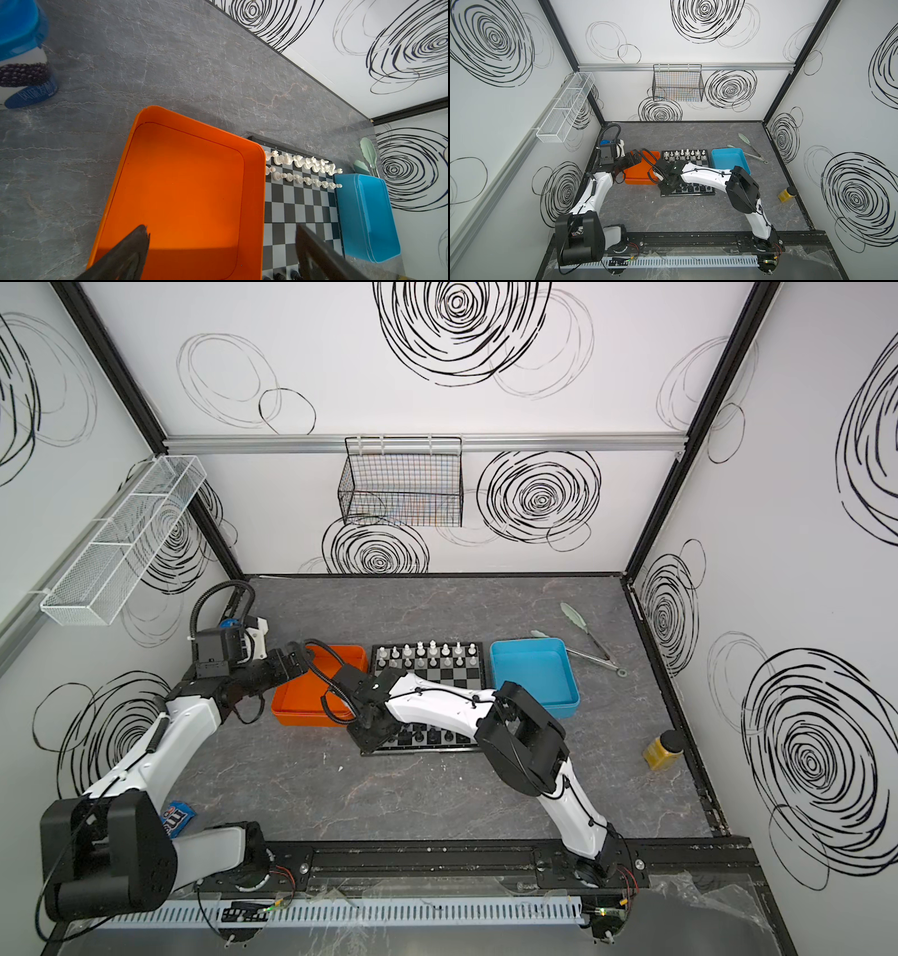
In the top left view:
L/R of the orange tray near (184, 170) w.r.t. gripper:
Left.
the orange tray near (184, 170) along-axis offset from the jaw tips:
5.0 inches.
